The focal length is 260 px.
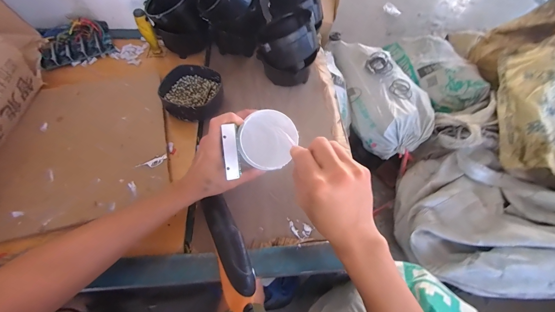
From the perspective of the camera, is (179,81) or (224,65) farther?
(224,65)

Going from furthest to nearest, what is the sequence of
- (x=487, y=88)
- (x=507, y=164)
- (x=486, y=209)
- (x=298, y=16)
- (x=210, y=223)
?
1. (x=487, y=88)
2. (x=507, y=164)
3. (x=486, y=209)
4. (x=298, y=16)
5. (x=210, y=223)

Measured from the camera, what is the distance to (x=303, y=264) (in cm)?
40.3

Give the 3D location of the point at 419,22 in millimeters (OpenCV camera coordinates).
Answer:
(1293, -1218, 2337)

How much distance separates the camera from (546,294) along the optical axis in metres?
0.905

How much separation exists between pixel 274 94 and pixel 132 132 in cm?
31.1

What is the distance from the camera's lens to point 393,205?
50.05 inches

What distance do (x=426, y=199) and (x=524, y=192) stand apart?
0.389m

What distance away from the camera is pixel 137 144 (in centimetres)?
49.7

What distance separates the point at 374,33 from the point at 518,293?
2.038m

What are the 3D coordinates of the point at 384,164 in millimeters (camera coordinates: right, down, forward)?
(582, 44, 1394)

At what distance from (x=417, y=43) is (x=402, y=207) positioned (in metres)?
1.115

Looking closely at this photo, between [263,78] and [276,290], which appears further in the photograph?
[276,290]

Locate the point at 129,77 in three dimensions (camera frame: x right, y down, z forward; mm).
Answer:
(-341, -181, 589)

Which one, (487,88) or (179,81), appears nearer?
(179,81)

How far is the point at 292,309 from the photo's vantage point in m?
1.045

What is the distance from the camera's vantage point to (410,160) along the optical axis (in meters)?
1.345

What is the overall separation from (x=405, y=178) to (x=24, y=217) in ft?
4.334

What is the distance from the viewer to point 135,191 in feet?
1.445

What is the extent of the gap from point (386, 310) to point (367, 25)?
253.6cm

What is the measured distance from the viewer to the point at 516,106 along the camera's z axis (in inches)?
44.71

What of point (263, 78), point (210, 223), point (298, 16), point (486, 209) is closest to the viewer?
point (210, 223)

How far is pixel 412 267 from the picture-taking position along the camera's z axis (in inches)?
22.48
